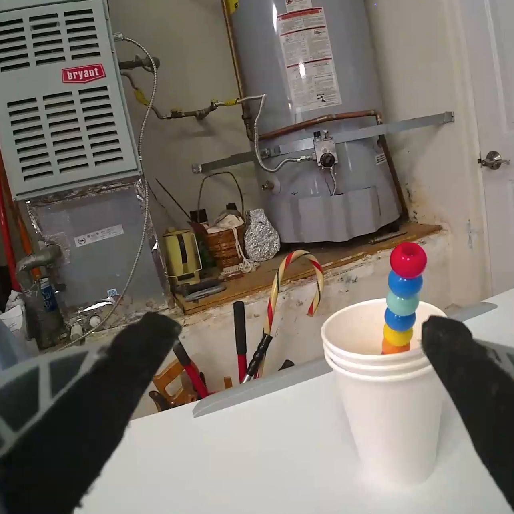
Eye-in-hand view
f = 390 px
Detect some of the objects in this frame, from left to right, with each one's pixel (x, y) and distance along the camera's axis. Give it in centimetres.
- brown wicker basket: [222, 245]; 153.9 cm
- white paper cup: [392, 404]; 24.7 cm
- blue cloth: [403, 288]; 19.3 cm
- colorful bead stick: [408, 260]; 18.1 cm

